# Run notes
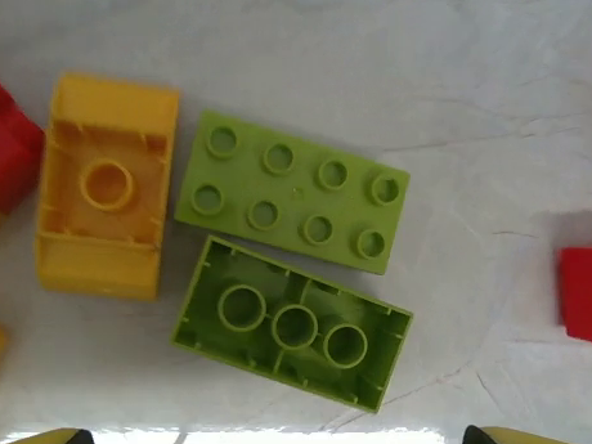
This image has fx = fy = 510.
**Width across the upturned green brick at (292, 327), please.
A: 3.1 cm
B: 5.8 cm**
A

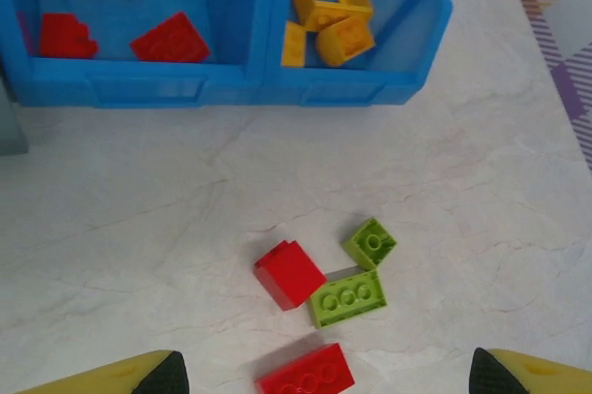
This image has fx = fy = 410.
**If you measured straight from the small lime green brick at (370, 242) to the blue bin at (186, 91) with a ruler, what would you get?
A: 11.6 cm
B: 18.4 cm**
B

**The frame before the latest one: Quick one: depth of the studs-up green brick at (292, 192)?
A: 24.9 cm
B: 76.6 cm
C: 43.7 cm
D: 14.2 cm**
D

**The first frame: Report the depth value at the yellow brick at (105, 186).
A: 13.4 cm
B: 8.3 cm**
A

